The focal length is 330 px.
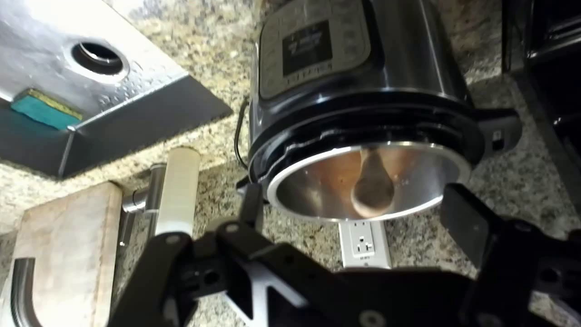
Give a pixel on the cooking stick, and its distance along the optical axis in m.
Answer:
(373,191), 0.382 m

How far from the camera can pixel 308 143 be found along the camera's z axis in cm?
27.0

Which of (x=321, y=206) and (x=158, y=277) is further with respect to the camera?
(x=321, y=206)

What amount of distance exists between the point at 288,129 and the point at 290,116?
10 mm

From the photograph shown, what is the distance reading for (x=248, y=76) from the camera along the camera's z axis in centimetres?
48.0

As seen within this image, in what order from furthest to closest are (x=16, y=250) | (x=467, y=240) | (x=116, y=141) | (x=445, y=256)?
(x=16, y=250) > (x=116, y=141) > (x=445, y=256) > (x=467, y=240)

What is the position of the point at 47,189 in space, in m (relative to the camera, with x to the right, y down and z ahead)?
(-0.579, 0.060, 0.786)

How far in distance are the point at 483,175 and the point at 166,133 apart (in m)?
0.53

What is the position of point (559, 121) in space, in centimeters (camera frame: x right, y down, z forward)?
(27.8, -4.5, 34.7)

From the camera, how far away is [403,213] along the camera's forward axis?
1.261 ft

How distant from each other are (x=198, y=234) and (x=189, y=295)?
0.57 meters

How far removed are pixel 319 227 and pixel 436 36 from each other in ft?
1.07

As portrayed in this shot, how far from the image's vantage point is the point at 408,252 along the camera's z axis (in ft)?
1.50

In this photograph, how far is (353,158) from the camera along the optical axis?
0.41m

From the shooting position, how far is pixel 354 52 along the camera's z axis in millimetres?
256

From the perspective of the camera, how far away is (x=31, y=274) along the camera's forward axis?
19.59 inches

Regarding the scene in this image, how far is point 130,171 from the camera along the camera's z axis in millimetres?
721

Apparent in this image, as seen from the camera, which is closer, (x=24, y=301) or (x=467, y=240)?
(x=467, y=240)
